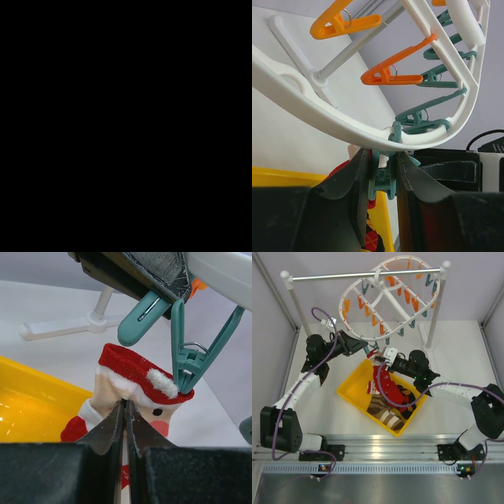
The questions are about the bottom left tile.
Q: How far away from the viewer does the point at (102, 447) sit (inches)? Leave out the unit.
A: 2.8
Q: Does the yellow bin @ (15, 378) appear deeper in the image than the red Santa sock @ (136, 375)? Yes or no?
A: yes
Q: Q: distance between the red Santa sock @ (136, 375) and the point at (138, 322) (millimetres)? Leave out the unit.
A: 33
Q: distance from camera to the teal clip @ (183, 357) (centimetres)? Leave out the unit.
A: 12.0
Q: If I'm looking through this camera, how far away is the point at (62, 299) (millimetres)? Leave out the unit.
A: 556
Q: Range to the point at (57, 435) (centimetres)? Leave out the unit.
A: 34.2
